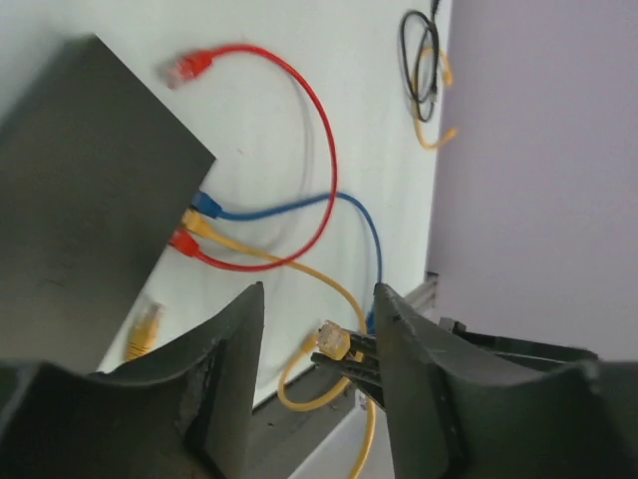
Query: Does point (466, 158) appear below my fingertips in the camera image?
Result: no
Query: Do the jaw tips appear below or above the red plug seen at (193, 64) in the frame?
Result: below
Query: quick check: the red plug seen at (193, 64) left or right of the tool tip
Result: left
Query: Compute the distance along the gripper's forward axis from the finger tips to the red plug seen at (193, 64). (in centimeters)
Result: 17.2 centimeters
